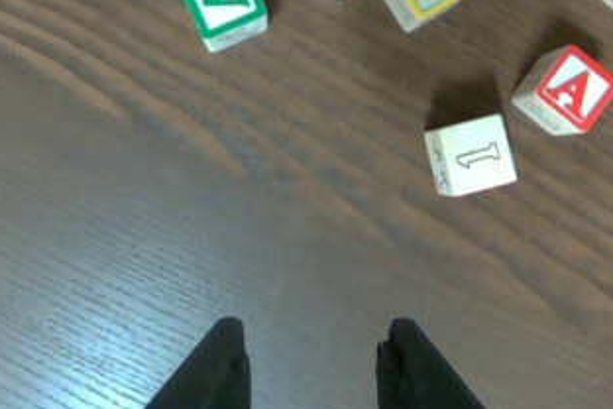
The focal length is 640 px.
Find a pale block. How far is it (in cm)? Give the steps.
Location: (468, 146)
Edges: (462, 122), (478, 189)
Span in the image = √((478 − 462)² + (189 − 122)²) = 69 px
True span ≈ 3.0 cm
Depth = focal length × true span / span in the image = 640 × 3.0 / 69 = 27.8 cm
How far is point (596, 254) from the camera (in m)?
0.31
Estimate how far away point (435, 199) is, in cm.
30.5
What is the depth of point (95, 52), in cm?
30.1
